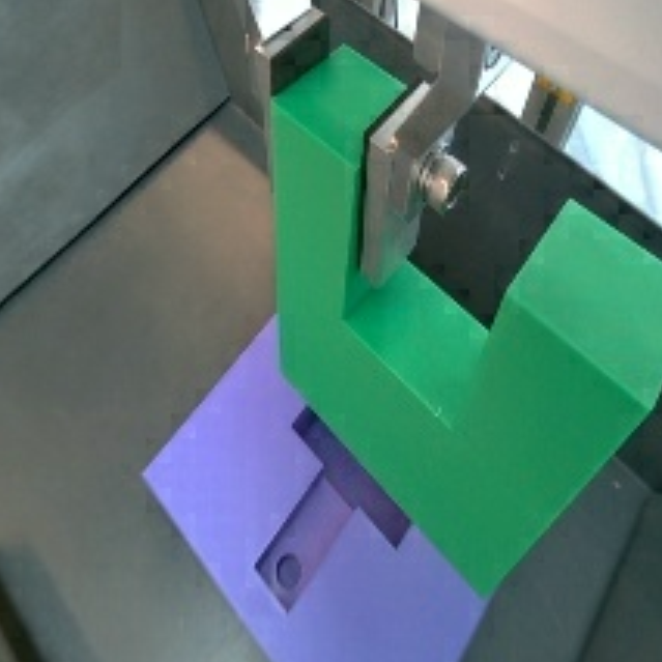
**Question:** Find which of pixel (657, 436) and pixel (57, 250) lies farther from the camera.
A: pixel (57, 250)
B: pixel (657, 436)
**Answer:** A

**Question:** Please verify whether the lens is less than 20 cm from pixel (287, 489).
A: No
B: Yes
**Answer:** A

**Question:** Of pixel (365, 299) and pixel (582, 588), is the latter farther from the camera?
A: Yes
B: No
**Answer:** A

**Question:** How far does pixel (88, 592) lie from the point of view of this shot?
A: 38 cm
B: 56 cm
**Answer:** A

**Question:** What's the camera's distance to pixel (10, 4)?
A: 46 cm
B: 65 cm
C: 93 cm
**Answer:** A

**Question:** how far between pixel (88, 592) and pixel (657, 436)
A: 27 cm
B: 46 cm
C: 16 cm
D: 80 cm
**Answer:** B

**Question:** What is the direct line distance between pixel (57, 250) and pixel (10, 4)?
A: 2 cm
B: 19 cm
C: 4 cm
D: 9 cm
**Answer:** B

